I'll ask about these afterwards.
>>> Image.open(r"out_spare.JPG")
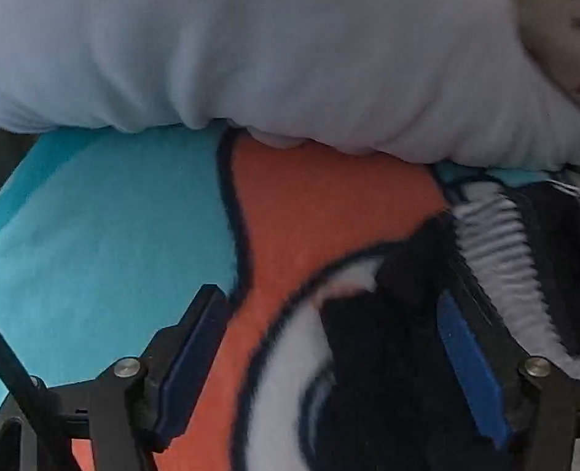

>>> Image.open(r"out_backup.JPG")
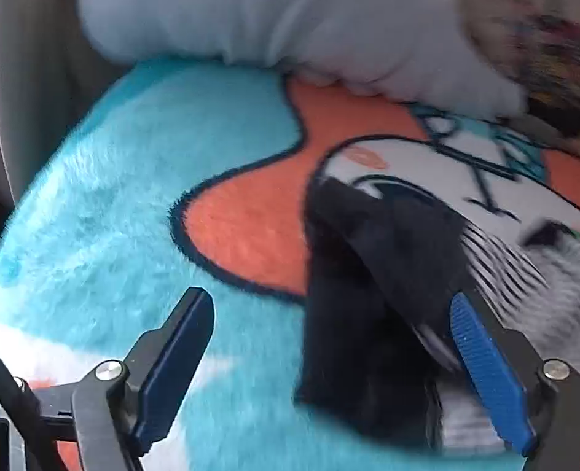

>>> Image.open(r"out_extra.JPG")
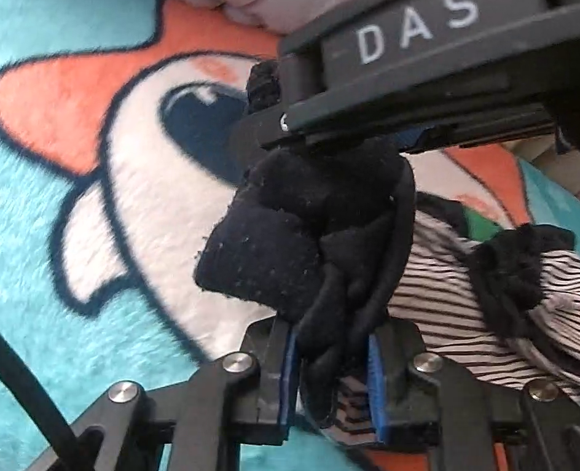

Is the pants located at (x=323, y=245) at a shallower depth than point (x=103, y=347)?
yes
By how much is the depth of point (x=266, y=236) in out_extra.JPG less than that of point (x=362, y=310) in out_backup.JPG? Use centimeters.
9.7
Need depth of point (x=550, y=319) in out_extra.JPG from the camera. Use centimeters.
19.2
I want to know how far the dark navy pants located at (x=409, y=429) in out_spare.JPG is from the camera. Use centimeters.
14.2
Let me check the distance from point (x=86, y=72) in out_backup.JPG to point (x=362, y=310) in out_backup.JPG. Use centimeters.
52.7
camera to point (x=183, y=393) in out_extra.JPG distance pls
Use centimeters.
7.9
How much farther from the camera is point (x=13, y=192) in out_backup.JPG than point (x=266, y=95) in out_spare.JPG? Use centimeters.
26.3
